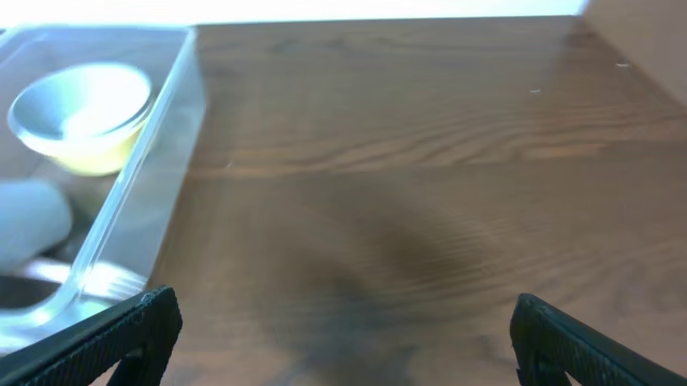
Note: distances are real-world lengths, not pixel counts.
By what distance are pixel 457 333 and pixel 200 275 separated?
220 mm

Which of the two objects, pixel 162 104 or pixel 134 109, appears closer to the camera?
pixel 162 104

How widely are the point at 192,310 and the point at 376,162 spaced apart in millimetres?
233

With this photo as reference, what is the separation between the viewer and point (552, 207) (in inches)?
13.91

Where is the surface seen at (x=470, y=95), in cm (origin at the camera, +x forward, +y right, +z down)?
(47.4, 17.8, -13.1)

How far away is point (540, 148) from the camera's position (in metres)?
0.408

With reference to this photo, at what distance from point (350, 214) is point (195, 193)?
0.161 metres

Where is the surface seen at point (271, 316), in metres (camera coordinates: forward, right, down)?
(0.280, -0.056, 0.101)

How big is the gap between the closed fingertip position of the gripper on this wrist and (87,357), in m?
0.056

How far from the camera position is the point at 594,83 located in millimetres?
500

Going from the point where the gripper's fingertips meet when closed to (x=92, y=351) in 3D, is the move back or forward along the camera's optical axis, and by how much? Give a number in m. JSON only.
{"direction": "back", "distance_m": 0.027}

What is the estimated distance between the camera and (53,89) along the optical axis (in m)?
0.357

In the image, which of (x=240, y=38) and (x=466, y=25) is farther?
(x=466, y=25)

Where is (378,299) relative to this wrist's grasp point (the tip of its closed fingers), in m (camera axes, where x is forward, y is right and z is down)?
(0.195, 0.032, 0.055)

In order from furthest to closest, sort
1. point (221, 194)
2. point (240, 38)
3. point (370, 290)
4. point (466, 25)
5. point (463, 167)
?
point (466, 25) > point (240, 38) > point (463, 167) > point (221, 194) > point (370, 290)

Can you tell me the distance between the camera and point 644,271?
0.308 metres

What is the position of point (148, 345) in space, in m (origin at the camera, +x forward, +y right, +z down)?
(0.085, -0.047, 0.038)

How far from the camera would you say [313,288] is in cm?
29.5

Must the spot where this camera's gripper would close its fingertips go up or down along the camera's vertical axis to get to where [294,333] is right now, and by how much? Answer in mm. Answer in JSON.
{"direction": "down", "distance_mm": 76}

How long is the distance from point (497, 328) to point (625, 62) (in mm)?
515

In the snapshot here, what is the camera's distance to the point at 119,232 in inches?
9.61

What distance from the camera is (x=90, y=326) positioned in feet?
0.241

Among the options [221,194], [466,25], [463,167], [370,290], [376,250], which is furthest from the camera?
[466,25]

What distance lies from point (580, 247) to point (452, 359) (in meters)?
0.171

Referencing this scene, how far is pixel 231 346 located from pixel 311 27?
1.700 ft

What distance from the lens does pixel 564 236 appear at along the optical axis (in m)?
0.331

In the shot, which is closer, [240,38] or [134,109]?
[134,109]
